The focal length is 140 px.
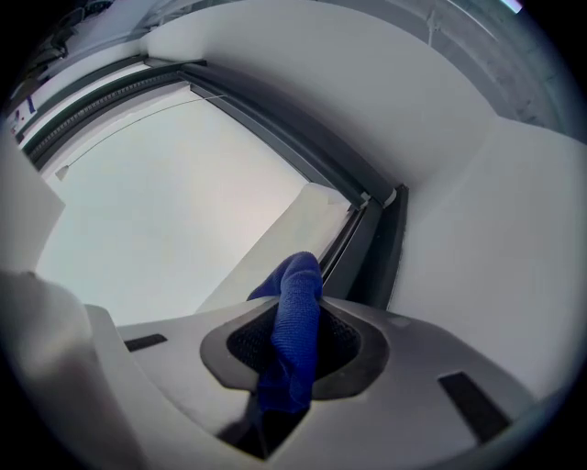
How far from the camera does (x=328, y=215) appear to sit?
0.24 m

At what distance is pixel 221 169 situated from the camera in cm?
23.4

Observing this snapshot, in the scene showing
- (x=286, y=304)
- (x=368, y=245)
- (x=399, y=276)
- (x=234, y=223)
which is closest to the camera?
(x=286, y=304)

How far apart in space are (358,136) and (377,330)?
362 mm

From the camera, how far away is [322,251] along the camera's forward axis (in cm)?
21.2

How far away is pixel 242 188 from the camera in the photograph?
0.24 m

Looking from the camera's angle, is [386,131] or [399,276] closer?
[399,276]

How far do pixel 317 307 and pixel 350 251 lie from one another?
0.328 ft

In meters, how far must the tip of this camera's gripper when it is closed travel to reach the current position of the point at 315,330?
0.04

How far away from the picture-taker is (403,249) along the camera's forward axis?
0.15m

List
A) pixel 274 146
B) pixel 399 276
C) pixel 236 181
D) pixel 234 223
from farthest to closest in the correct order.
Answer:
pixel 274 146 → pixel 236 181 → pixel 234 223 → pixel 399 276

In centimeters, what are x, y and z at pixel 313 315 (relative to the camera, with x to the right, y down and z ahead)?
(1.1, 5.3, 7.9)

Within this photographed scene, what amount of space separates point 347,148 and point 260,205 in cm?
19.6

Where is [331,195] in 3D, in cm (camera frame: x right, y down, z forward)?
(6.1, -6.1, 23.2)

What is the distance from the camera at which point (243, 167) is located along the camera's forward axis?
25.5 centimetres

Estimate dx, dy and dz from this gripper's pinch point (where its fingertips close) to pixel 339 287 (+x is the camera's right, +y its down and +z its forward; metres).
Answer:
(0.053, 0.007, 0.031)

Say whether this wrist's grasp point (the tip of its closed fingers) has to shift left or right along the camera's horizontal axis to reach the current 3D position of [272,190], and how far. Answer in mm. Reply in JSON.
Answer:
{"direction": "left", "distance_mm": 38}

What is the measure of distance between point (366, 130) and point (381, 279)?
0.31m

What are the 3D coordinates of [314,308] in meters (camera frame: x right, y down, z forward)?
(0.012, 0.050, 0.082)

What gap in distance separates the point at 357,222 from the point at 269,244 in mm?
142

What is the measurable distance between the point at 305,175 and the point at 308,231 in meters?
0.14

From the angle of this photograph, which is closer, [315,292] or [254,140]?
[315,292]

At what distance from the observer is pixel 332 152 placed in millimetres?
226

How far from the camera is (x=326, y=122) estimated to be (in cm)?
29.1

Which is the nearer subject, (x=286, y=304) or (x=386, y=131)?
(x=286, y=304)

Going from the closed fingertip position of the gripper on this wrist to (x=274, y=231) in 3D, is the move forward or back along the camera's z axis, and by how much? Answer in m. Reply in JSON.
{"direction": "forward", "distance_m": 0.102}

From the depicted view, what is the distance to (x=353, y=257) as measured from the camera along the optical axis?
0.16 metres
